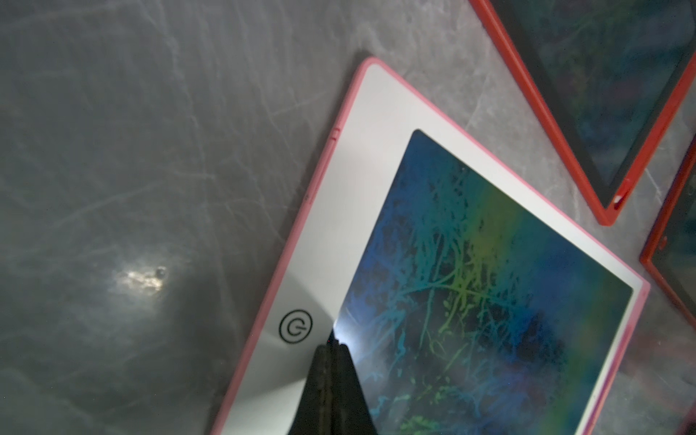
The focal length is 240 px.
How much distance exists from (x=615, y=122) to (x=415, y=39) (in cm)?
14.4

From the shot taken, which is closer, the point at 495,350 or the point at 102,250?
the point at 102,250

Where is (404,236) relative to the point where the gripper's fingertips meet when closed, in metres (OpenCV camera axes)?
(0.026, -0.043, 0.006)

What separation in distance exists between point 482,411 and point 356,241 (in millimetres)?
124

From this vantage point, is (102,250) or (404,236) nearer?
(102,250)

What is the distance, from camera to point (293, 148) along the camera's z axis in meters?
0.085

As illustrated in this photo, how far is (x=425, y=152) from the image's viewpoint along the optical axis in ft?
0.328

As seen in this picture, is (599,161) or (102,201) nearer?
(102,201)

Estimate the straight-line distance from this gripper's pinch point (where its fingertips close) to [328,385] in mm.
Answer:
22

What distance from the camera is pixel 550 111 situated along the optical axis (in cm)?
12.4

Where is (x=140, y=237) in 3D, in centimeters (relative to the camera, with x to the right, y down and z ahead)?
(-6.1, 0.6, 7.3)

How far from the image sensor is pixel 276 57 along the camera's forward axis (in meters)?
0.079

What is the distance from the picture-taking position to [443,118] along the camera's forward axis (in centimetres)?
10.2

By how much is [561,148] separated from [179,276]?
188 mm

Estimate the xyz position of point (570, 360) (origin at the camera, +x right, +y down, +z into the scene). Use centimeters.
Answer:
(15.6, 9.1, 16.4)

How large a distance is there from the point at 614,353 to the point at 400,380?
20.2 cm

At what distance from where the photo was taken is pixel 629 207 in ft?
0.554

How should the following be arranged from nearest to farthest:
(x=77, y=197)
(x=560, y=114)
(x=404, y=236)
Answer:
(x=77, y=197) → (x=404, y=236) → (x=560, y=114)

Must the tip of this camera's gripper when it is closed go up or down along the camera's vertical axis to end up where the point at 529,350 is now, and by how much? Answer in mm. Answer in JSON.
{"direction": "down", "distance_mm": 24}

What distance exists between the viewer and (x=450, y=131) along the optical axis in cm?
10.4

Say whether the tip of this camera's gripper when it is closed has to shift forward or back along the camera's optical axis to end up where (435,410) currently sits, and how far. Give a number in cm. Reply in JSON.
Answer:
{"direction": "forward", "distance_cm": 2.5}

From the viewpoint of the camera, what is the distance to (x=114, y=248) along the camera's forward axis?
72mm

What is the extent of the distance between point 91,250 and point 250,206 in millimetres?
45

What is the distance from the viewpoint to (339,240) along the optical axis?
0.300ft

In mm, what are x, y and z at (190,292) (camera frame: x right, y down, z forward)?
(-50, 23, 80)

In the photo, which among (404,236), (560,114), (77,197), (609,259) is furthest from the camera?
(609,259)

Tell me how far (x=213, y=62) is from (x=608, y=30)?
0.198 meters
